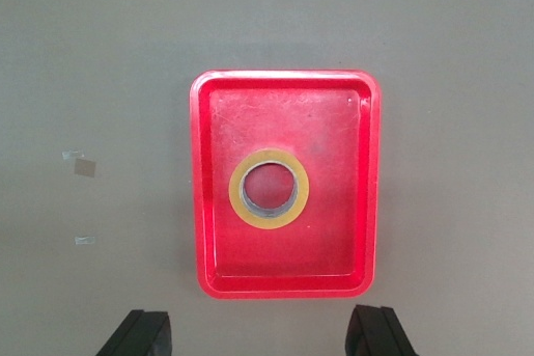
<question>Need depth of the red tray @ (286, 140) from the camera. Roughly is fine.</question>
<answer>23 inches.</answer>
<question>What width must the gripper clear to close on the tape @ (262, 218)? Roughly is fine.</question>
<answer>4 inches.</answer>
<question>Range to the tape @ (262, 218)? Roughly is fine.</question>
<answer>22 inches.</answer>
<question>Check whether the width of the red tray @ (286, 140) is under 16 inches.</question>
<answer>Yes.</answer>
